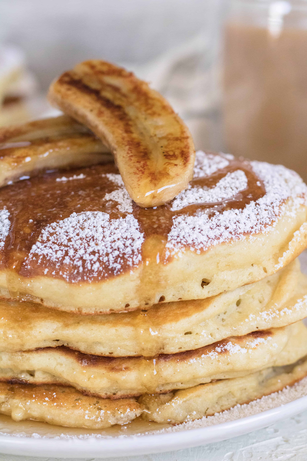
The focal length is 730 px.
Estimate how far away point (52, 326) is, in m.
0.271
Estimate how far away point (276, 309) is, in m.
0.287
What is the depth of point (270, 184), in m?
0.306
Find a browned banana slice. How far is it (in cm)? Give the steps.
Location: (130, 128)
Endpoints: (75, 67), (184, 187)
Apparent span = √((184 - 75)² + (187 - 67)²) = 162 px
Physical span ≈ 6.7 cm
Depth = focal length × physical span / apparent span = 730 × 6.7 / 162 = 30.2 cm
